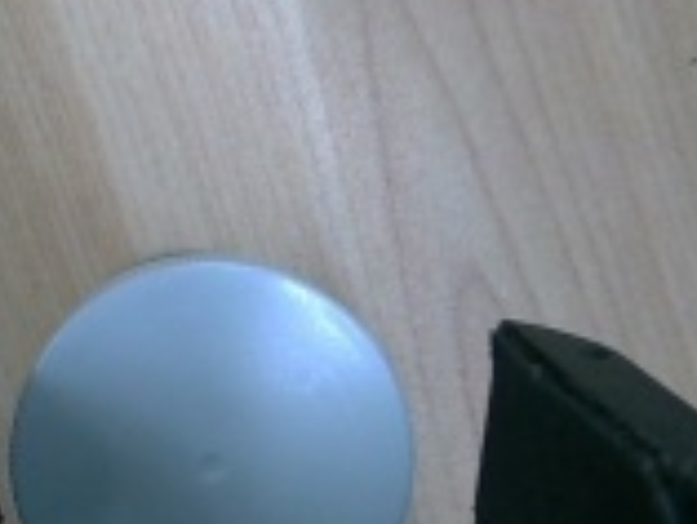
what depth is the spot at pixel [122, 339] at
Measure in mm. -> 92 mm
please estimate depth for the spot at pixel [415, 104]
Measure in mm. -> 151 mm
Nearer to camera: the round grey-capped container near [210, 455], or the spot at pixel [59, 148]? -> the round grey-capped container near [210, 455]
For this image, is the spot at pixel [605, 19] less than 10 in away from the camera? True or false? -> true
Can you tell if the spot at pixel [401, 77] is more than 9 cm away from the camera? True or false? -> true
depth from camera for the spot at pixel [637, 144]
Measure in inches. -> 6.2 in
